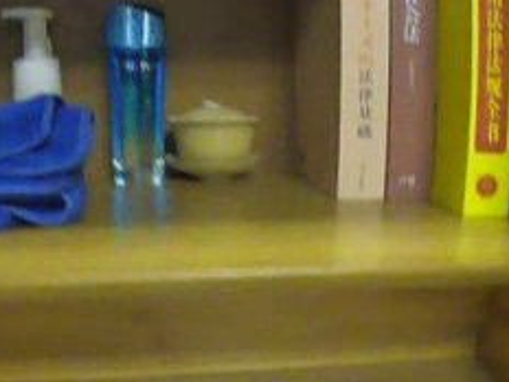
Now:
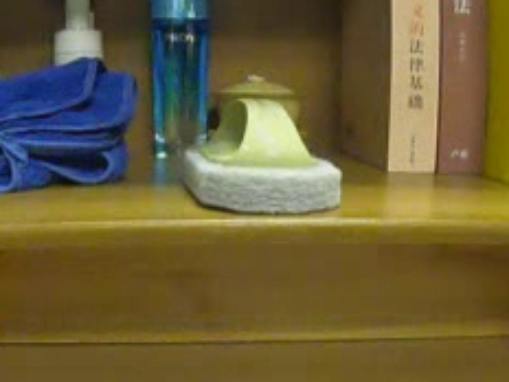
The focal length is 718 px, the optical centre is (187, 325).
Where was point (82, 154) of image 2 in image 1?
[41, 198]
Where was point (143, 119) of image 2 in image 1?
[101, 152]
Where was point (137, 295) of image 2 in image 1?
[97, 329]
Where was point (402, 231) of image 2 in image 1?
[350, 278]
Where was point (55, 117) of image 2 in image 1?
[15, 160]
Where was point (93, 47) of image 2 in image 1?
[51, 79]
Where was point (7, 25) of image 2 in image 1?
out of view
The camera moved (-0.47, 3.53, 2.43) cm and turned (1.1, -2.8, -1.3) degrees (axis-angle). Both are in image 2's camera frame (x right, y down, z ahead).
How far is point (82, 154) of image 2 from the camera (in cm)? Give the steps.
Match in image 1: (41, 198)
Lens distortion: too large to triangulate
Estimated depth ~ 45.6 cm
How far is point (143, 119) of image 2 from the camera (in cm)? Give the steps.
Match in image 1: (101, 152)
Lens distortion: too large to triangulate
Estimated depth ~ 66.4 cm
